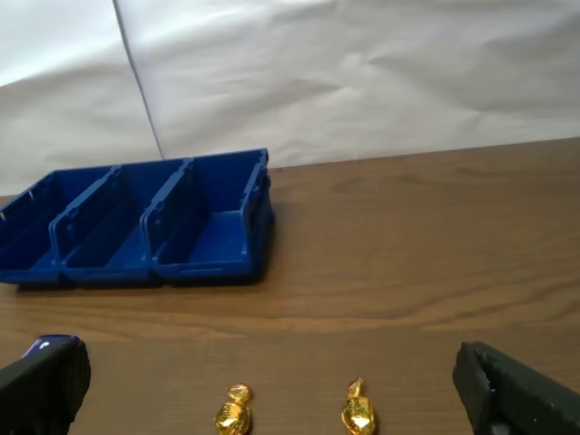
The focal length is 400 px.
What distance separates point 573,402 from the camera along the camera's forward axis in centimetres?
6.9

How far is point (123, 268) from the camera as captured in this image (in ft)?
1.24

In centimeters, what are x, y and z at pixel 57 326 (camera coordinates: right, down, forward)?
(-22.3, 10.5, 36.8)

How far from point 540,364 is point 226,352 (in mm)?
227

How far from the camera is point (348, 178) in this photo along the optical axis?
56.0 centimetres

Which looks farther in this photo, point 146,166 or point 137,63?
point 137,63

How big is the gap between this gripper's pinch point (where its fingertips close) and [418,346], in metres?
0.23

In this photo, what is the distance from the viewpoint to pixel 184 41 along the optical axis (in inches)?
20.77

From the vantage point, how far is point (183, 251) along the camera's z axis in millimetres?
422

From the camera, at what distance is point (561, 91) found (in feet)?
1.76

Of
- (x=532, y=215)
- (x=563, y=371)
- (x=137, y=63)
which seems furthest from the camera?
(x=137, y=63)

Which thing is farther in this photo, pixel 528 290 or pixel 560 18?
pixel 560 18

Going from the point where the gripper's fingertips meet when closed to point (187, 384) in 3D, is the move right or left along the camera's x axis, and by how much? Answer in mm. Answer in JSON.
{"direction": "left", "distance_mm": 74}

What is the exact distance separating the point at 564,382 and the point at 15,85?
74.3 centimetres

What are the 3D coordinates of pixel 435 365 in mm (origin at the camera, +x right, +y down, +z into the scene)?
(103, 105, 283)

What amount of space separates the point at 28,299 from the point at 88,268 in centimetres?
9.3

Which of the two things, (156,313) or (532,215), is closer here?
(156,313)

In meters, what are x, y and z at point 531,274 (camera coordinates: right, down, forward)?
(0.209, 0.050, 0.349)

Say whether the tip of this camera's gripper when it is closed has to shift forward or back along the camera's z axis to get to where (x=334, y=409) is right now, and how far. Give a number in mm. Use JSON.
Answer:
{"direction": "forward", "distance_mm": 164}

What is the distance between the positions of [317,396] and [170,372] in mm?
117

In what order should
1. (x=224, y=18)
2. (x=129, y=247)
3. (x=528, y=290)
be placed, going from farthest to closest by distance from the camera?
(x=224, y=18) > (x=129, y=247) > (x=528, y=290)

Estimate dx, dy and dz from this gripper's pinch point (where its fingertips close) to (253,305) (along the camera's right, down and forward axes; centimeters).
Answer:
(-3.1, 4.9, 26.1)

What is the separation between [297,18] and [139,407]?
46.6 cm

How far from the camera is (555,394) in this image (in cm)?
7.2

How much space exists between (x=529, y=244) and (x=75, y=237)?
0.45 m

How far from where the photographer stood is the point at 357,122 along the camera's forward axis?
569 millimetres

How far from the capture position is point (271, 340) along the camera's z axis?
0.32 meters
